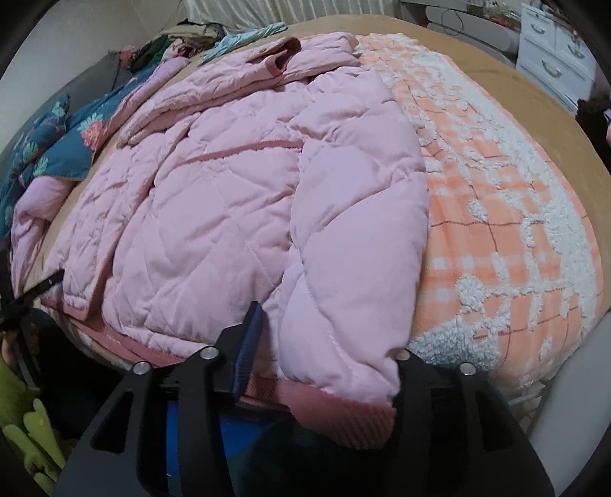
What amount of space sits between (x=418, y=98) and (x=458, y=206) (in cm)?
16.5

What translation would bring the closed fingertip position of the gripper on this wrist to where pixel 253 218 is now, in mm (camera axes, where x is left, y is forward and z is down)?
(32, 9, -56)

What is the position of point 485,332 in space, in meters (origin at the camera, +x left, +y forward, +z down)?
(-0.107, 0.101, 0.048)

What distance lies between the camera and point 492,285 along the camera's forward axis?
0.110 m

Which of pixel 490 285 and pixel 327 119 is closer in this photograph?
pixel 490 285

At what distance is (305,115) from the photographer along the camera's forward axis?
0.634 ft

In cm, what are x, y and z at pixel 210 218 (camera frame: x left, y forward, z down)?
(6.1, 14.5, -2.1)

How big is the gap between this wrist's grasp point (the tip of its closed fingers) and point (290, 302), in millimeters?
29

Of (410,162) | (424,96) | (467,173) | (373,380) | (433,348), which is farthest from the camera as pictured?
(424,96)

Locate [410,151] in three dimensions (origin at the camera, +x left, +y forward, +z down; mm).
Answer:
(-71, 135, -66)

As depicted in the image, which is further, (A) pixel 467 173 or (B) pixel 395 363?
(A) pixel 467 173

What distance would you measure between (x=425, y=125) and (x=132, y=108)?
1.224m

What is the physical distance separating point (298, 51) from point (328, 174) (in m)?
0.313

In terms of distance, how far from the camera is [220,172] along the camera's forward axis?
17.3cm

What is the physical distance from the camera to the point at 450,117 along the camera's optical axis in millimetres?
190

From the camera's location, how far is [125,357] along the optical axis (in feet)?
0.485

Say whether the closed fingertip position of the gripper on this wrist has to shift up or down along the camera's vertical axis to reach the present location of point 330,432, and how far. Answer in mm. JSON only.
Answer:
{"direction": "down", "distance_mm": 30}

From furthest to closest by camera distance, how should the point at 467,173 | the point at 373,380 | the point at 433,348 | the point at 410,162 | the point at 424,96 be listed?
the point at 424,96
the point at 467,173
the point at 410,162
the point at 433,348
the point at 373,380

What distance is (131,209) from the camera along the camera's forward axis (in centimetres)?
20.3

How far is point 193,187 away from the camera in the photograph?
17.2 cm

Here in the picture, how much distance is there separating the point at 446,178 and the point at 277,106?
0.644ft

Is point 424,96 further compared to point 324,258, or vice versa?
point 424,96

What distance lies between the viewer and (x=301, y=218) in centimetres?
13.0

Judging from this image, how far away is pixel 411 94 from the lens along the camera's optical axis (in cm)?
21.5

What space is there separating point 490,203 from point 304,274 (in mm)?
151

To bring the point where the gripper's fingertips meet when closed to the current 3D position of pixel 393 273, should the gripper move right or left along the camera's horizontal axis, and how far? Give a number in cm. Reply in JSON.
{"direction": "right", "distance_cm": 3.6}
